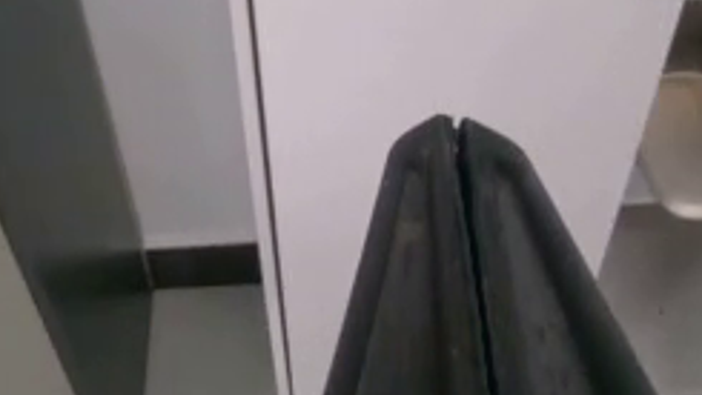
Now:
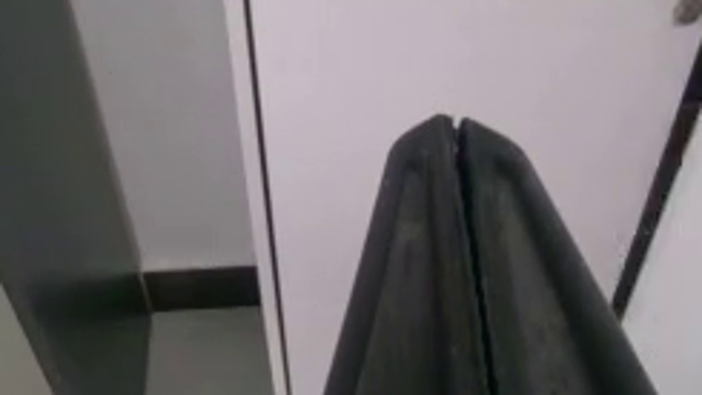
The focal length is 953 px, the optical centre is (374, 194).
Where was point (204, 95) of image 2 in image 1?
[205, 74]
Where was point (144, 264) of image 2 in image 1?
[146, 242]
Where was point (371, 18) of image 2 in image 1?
out of view
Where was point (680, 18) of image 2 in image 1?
out of view
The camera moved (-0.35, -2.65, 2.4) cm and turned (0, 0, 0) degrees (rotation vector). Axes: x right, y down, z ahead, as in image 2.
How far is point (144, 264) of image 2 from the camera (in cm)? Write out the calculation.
Match in image 1: (146, 242)
Lens distortion: small
Corrected for the turn = (146, 242) rotated by (0, 0, 0) degrees = (146, 242)
Shift in y = 242 - 264 = -22 px
Pixels from centre = 242 - 194 = 48 px
Depth = (focal length · move down - pixels from centre · move ahead) / shift = (953 · (-2.65) - 48 · 2.4) / (-22) = (-2525.45 - 115.2) / (-22) = -2640.65 / (-22) = 120.0 cm
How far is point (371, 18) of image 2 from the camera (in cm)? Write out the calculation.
Match in image 1: out of view, so can't triangulate
Depth ≈ 54.3 cm
